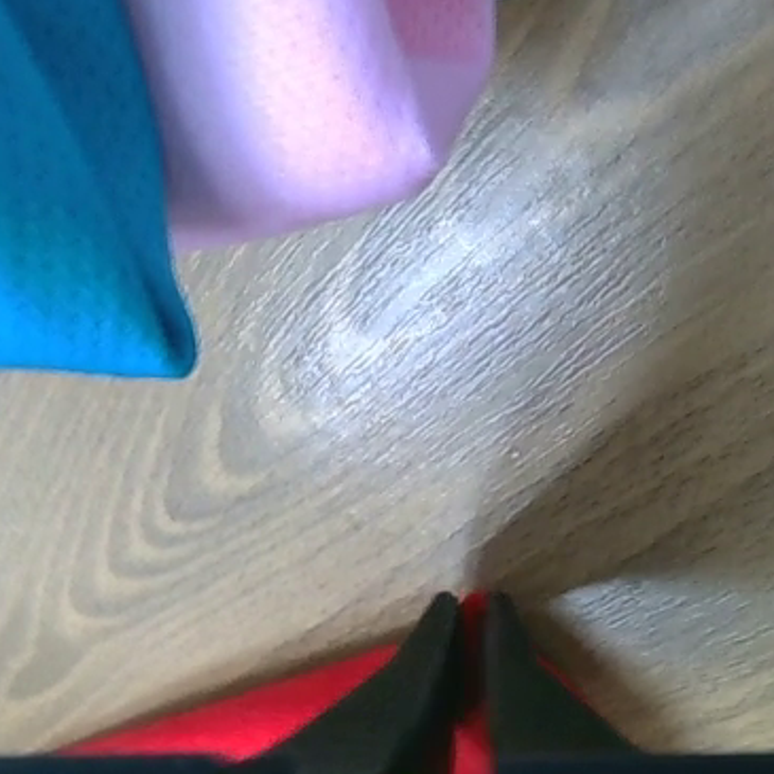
> Should the end effector go left or right so it's aligned with the red cloth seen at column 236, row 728?
left
